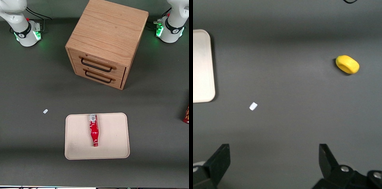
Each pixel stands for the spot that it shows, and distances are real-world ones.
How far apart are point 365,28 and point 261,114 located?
504mm

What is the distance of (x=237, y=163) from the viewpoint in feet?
1.893

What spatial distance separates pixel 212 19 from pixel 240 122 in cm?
40.5

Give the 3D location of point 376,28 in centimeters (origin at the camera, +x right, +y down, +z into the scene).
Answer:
(33.1, -24.5, 57.1)

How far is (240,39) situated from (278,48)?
0.484 ft

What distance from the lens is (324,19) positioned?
0.571 meters

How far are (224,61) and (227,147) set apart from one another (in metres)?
0.500

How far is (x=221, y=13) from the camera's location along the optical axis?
56.2 cm

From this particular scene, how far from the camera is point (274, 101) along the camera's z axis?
57.6 cm

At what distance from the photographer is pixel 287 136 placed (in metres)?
0.581

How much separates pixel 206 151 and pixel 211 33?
0.456m

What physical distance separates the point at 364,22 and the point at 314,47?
20.9 centimetres

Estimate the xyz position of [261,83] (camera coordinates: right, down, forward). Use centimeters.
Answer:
(-9.8, -4.2, 57.4)

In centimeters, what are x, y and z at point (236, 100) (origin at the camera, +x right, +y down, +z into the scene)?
(-19.6, 2.3, 57.2)

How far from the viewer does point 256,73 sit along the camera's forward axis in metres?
0.572

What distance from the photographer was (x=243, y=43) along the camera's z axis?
0.568 m

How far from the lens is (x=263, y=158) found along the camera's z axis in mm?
582

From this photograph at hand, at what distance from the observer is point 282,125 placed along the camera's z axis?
580 mm
